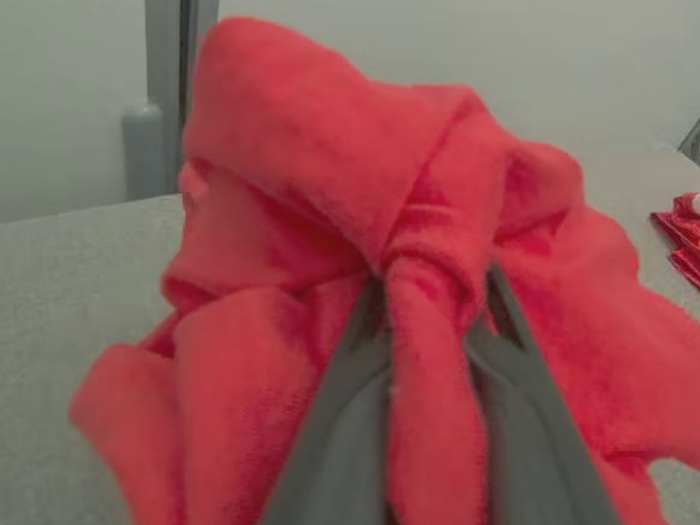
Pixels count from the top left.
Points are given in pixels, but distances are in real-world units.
The distance from the spot at (130, 257) to the spot at (92, 232) is 3 centimetres.
The distance from the spot at (517, 56) to the spot at (57, 263) is 63 centimetres.
When the spot at (75, 346) and the spot at (92, 232) are compared by distance to the camera, the closer is the spot at (75, 346).
The picture puts the spot at (130, 257) at a depth of 35 centimetres.
